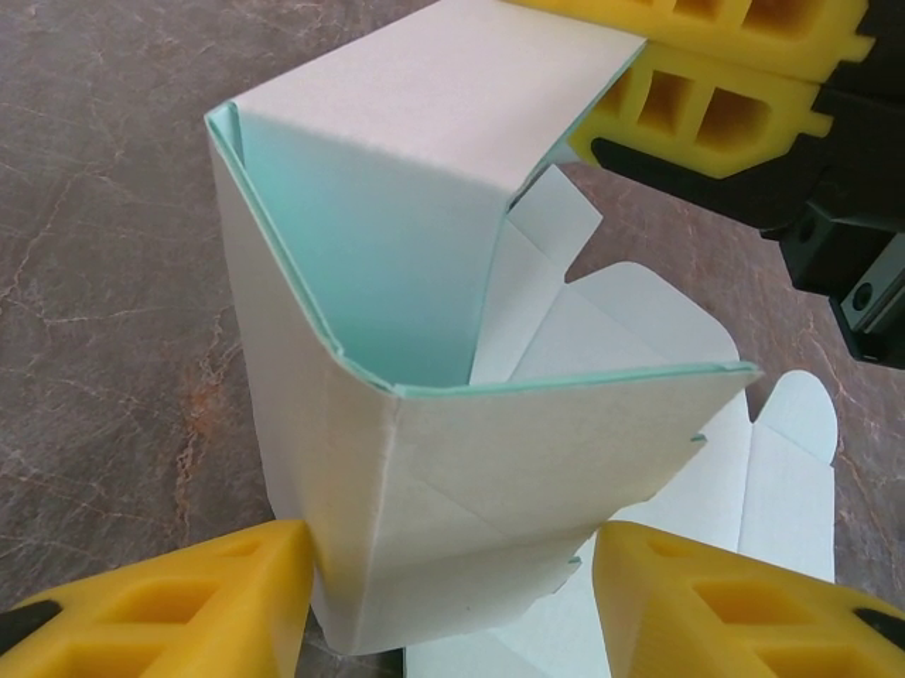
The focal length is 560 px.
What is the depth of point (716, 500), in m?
0.21
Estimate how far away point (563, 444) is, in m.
0.06
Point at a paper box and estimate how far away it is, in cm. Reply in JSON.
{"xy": [403, 239], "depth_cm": 6.5}
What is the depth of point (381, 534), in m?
0.07
